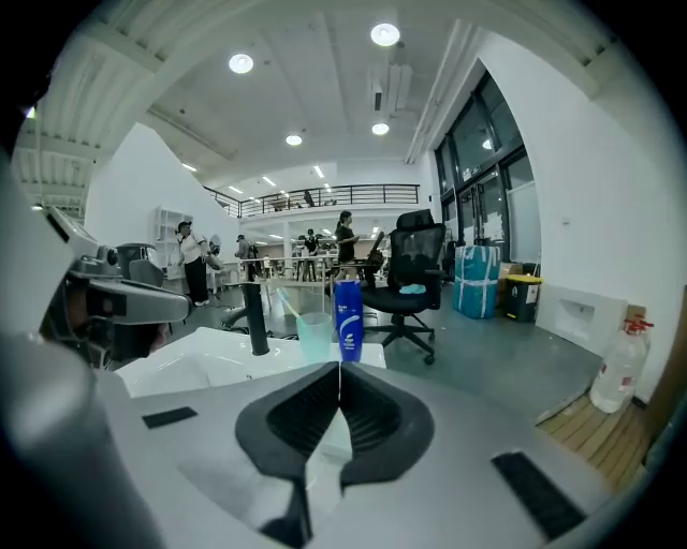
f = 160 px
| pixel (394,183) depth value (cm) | 514.3 |
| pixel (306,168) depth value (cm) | 545.8 |
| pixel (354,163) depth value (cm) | 527.3 |
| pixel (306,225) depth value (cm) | 583.7 |
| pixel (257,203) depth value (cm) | 596.4 |
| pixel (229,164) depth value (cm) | 476.8 |
